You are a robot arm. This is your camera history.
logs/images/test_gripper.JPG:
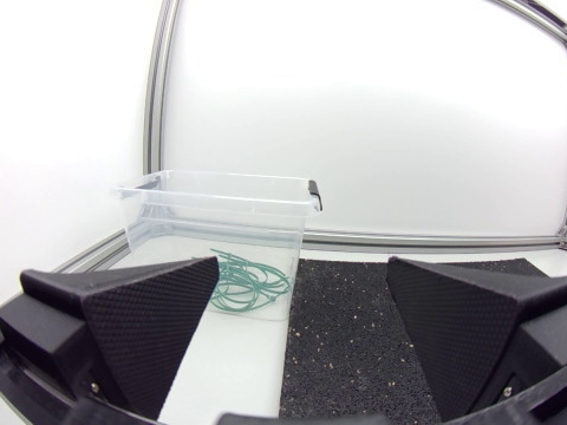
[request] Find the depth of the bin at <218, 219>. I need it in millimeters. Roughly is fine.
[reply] 299 mm.
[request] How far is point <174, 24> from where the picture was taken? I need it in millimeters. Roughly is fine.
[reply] 517 mm.
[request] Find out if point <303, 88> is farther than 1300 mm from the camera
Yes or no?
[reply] No.
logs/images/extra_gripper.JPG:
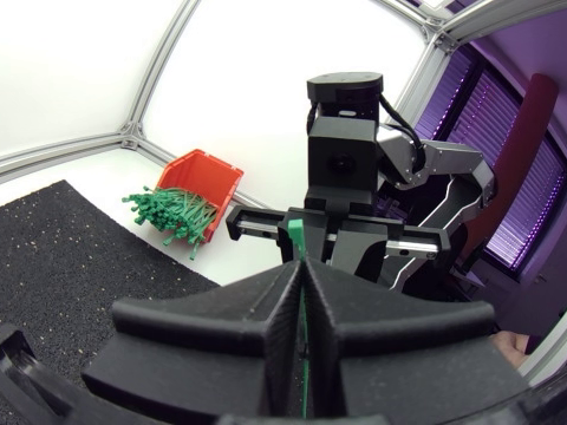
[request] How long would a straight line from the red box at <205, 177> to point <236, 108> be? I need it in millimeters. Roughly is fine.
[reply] 223 mm.
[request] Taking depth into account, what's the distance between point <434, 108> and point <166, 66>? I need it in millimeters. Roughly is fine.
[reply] 2402 mm.
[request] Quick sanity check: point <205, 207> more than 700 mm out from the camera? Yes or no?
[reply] No.
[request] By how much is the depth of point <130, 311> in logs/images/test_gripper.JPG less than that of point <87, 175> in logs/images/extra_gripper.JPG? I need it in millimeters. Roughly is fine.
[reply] 455 mm.
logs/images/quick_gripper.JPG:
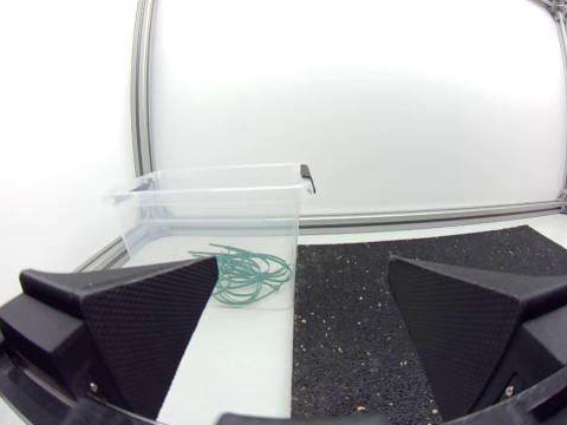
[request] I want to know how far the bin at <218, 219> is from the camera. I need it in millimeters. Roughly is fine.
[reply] 298 mm.
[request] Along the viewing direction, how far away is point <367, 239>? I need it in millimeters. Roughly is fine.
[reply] 563 mm.
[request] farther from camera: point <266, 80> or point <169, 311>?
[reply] Point <266, 80>.
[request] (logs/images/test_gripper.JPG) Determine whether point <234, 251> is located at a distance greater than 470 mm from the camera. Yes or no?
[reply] No.
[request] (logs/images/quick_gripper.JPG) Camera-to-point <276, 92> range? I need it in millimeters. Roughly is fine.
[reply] 559 mm.
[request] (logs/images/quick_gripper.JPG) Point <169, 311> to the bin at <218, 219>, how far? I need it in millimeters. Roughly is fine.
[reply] 230 mm.
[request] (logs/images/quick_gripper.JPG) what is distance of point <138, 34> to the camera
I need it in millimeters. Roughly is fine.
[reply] 477 mm.
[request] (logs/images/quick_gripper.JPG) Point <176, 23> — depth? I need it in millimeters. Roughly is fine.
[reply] 508 mm.
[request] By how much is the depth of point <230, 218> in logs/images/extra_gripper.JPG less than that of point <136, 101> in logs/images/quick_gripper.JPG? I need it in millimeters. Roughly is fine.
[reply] 326 mm.
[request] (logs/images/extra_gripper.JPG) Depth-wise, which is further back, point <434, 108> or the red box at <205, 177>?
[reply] Point <434, 108>.
